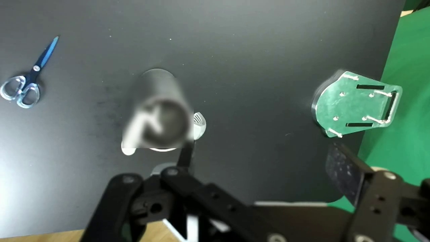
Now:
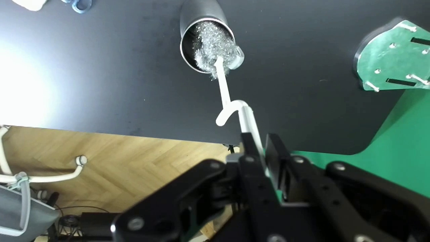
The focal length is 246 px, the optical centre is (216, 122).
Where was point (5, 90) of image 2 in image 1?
out of view
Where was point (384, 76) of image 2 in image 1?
[343, 121]
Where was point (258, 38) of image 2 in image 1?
[217, 105]
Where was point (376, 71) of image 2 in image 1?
[334, 118]
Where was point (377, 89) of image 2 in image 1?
[340, 135]
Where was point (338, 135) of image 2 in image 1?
[315, 184]
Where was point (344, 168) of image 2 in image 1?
on the gripper
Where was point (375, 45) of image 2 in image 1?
[327, 95]
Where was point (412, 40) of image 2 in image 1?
[357, 87]
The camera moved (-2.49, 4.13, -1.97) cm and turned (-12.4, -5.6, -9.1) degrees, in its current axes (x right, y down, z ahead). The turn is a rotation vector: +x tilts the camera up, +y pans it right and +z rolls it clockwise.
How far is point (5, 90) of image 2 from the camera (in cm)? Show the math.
In image 1: out of view, so can't triangulate
Estimated depth ~ 63.3 cm
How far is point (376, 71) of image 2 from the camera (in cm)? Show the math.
In image 1: (334, 118)
Lens distortion: small
Corrected for the turn = (334, 118) rotated by (12.4, 5.6, 9.1) degrees = (371, 85)
Disparity in y = 85 - 71 = 14 px
Pixels from centre = 85 - 122 = -37 px
Depth = (focal length * move down - pixels from centre * move ahead) / disparity = (246 * 4.13 - (-37) * (-1.97)) / 14 = (1015.98 - 72.89) / 14 = 943.09 / 14 = 67.4 cm
